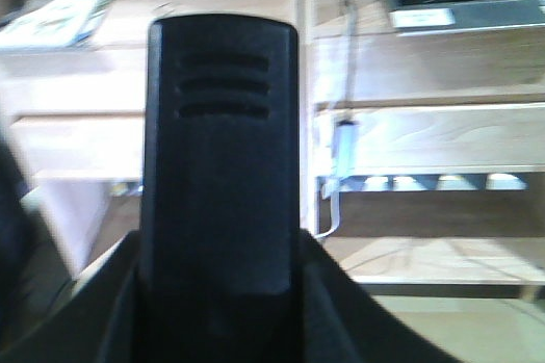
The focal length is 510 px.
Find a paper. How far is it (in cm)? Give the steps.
Position in the image: (427, 18)
Endpoints: (392, 19), (452, 16)
Span in the image = sqrt((452 - 392)^2 + (19 - 16)^2) = 60 px
Actual span: about 8.5 cm
Depth = focal length * actual span / span in the image = 510 * 8.5 / 60 = 72.2 cm
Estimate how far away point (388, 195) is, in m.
1.306
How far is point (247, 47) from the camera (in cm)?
11.4
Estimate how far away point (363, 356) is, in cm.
7.0
